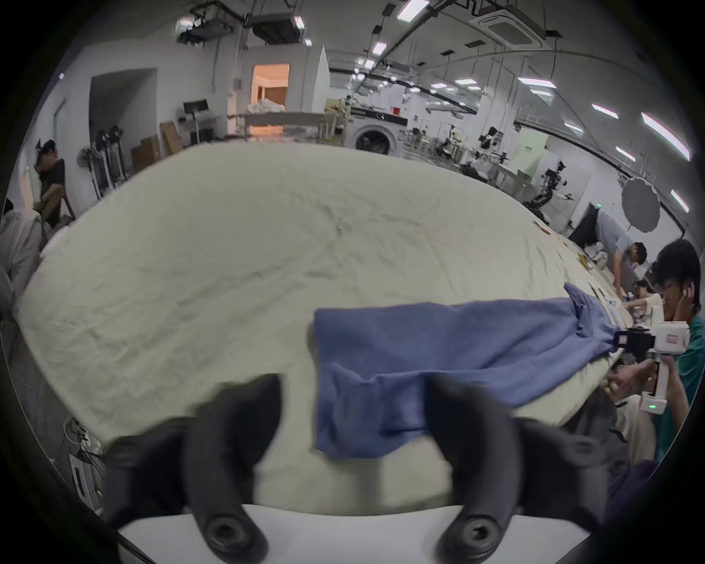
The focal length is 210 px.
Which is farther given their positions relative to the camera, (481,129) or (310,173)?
(481,129)

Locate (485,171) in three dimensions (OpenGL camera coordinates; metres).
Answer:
(3.382, 2.823, -4.105)

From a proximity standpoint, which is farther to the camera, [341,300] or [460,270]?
[460,270]

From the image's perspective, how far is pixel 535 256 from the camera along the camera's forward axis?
41.5 centimetres

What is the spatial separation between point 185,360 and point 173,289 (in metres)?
0.090

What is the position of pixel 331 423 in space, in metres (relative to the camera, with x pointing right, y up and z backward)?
(-0.016, -0.101, -0.126)

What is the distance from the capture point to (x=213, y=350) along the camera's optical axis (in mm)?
145

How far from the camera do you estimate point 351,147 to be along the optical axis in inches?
69.96

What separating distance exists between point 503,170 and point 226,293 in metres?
5.836

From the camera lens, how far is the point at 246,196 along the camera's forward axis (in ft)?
1.120

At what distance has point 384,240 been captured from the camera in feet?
1.001

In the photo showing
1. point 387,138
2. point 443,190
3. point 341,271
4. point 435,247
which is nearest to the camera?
point 341,271

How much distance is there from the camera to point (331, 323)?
161 millimetres

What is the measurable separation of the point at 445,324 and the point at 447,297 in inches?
2.53

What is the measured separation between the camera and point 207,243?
0.232m

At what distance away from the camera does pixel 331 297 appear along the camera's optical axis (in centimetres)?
21.1

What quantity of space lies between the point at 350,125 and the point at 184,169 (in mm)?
1690

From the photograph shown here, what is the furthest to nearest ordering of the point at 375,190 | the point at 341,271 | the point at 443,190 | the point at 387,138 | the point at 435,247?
the point at 387,138, the point at 443,190, the point at 375,190, the point at 435,247, the point at 341,271

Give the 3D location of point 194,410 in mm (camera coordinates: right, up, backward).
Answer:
(-122, -98, -108)

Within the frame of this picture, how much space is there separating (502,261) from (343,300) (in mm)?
340

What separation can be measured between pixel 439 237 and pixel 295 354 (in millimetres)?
312

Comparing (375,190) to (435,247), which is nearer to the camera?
(435,247)

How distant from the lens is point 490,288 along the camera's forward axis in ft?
0.900
